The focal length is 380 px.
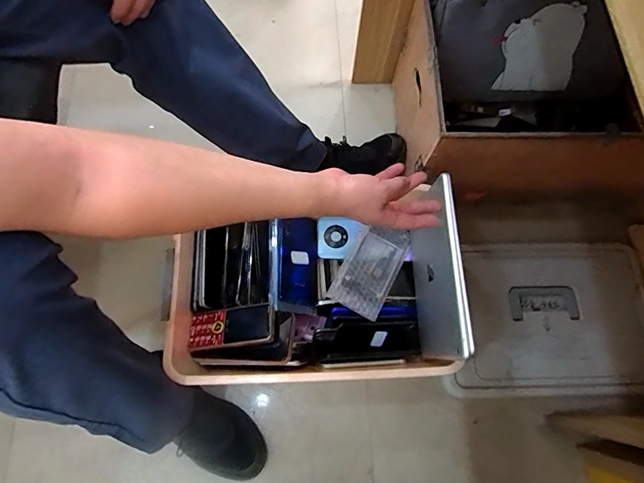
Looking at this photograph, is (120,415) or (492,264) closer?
(120,415)

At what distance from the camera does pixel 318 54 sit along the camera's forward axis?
910 mm

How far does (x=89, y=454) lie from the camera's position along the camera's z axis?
2.140 ft

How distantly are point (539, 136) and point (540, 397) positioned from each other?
444mm

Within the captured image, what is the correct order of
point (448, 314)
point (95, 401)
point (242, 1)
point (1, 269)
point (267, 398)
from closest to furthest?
point (1, 269) → point (95, 401) → point (448, 314) → point (267, 398) → point (242, 1)

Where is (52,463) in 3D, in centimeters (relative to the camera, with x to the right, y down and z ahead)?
(-45.3, 37.3, 64.6)

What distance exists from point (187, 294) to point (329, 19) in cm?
74.2

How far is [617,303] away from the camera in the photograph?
28.31 inches

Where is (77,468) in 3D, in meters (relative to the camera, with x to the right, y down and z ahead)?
(-0.412, 0.383, 0.648)

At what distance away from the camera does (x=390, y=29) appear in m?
0.723

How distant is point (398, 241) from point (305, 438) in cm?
37.4

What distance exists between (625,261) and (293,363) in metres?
0.661

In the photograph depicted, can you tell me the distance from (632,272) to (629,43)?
0.795m

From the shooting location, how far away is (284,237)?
0.622 meters

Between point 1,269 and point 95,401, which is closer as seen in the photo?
point 1,269

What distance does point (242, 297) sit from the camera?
1.941ft

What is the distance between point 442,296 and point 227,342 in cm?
33.4

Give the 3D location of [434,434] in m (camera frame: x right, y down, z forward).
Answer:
(0.194, 0.334, 0.662)

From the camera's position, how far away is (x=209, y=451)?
1.981 feet

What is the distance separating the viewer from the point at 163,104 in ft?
1.726

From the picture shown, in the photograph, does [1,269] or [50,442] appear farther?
[50,442]

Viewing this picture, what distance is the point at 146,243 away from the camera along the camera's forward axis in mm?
765

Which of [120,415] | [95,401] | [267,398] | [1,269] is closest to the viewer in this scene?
[1,269]
